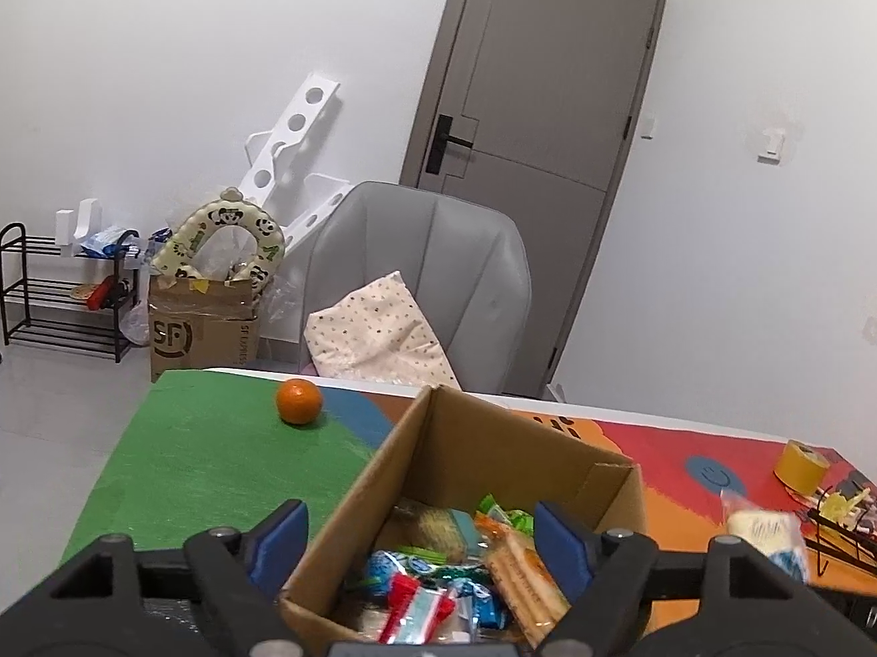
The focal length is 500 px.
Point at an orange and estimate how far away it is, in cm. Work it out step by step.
Position in the image: (298, 401)
Edge pixels: (293, 378), (305, 425)
Size in the image = √((305 − 293)² + (425 − 378)²) = 49 px
Physical size ≈ 4.4 cm
Distance = focal length × physical size / size in the image = 500 × 4.4 / 49 = 44.9 cm
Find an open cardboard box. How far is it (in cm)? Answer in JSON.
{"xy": [496, 442], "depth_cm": 34.2}
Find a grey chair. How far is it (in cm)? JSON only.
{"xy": [427, 278], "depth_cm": 109.0}
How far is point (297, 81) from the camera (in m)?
1.534
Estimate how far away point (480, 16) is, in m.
1.486
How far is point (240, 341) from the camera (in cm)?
167.0
